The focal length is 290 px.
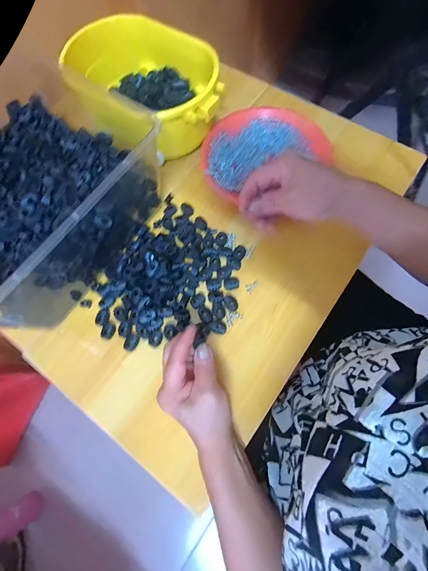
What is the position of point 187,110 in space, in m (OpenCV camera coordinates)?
(-0.035, -0.234, 0.394)

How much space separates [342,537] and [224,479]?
13.3cm

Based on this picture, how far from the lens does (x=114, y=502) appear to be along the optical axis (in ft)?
2.588

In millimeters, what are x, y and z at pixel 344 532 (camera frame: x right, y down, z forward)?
(83, 156, 187)

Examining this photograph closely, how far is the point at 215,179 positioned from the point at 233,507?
0.412 meters

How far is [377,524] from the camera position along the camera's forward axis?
179mm

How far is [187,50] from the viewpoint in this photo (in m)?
0.448

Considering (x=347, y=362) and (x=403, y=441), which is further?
(x=347, y=362)

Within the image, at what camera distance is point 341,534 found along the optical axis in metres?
0.187

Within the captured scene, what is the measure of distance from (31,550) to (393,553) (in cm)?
97.3

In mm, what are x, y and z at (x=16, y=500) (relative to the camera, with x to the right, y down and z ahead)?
(-525, 572, 784)

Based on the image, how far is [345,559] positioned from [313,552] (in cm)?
3.1

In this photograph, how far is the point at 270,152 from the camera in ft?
1.547

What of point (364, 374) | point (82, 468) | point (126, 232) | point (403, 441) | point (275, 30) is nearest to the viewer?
point (403, 441)

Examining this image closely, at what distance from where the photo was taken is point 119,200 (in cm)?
42.6

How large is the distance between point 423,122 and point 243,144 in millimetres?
1058

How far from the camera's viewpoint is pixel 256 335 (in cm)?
39.4

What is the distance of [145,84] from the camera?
48.7 cm

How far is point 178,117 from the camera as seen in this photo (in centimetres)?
39.8

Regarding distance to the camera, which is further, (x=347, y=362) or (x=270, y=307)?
(x=270, y=307)

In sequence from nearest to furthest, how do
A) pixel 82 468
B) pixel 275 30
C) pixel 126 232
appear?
1. pixel 126 232
2. pixel 82 468
3. pixel 275 30

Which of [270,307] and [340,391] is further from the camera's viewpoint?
[270,307]

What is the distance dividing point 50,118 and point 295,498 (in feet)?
1.844
